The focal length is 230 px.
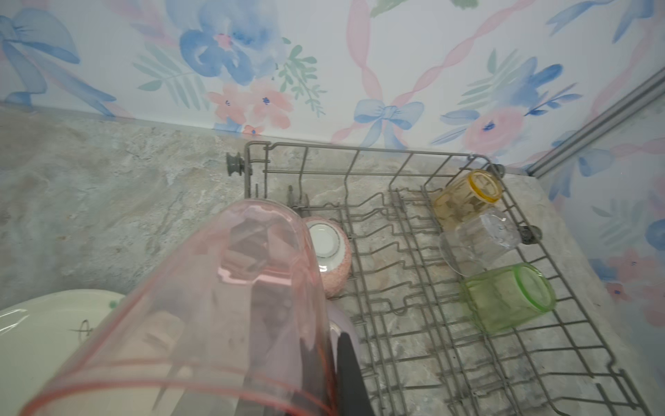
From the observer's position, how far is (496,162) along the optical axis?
0.634 m

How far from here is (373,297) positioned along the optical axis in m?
0.352

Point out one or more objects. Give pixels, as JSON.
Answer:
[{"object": "pink tumbler", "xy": [230, 299]}]

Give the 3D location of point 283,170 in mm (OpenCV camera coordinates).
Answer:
(-81, -75, 426)

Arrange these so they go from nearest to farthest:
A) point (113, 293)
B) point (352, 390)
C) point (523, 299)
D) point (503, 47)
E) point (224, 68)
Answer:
1. point (352, 390)
2. point (113, 293)
3. point (523, 299)
4. point (224, 68)
5. point (503, 47)

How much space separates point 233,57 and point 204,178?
0.595ft

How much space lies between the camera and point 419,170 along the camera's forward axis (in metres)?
0.523

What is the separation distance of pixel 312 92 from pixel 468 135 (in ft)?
1.245

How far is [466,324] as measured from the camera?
1.209 ft

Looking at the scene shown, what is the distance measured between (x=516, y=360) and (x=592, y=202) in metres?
0.466

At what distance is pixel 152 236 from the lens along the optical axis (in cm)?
31.5

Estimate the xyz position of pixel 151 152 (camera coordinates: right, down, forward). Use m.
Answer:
(-0.283, -0.094, 0.376)

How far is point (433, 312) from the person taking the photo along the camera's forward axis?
357mm

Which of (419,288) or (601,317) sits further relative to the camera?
(601,317)

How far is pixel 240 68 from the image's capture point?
1.220 feet

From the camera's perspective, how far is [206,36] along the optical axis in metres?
0.332

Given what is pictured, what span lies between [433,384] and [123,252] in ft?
1.439

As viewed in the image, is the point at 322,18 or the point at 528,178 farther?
the point at 528,178
